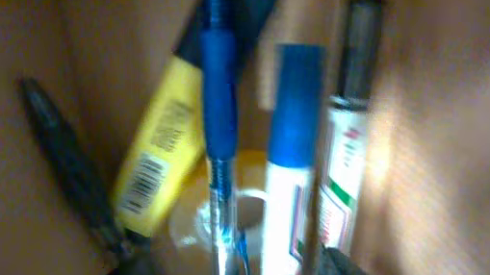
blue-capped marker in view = yes
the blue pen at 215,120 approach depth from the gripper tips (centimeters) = 2.5
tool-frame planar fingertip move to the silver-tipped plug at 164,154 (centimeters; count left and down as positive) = not in the image
